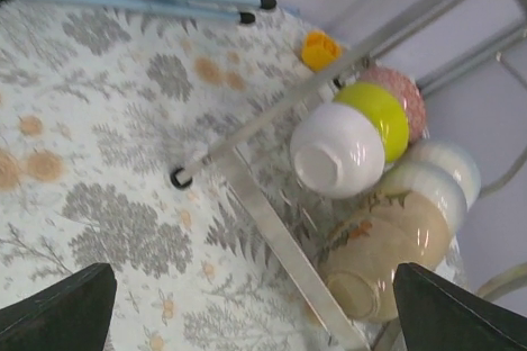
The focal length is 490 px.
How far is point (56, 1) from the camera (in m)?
0.481
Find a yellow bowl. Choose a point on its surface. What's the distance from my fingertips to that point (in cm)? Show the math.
Where the fingertips would meet: at (256, 267), depth ≈ 14.9 cm
Yellow bowl: at (362, 95), depth ≈ 57.0 cm
Forward = object depth - fingertip depth = 57.0 - 14.9 = 42.1 cm
Right of the fingertips ≈ 11.8 cm
Down from the fingertips ≈ -15.0 cm
Total distance = sqrt(forward^2 + right^2 + down^2) = sqrt(42.1^2 + 11.8^2 + (-15.0)^2) = 46.2 cm
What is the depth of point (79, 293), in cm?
11.9
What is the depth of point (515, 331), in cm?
8.9
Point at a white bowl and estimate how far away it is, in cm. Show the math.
Position in the image: (336, 147)
Edges: (303, 120), (370, 186)
Size in the image = sqrt((370 - 303)^2 + (186 - 120)^2) = 94 px
Actual size ≈ 10.2 cm
Depth = focal length * actual size / size in the image = 490 * 10.2 / 94 = 53.2 cm
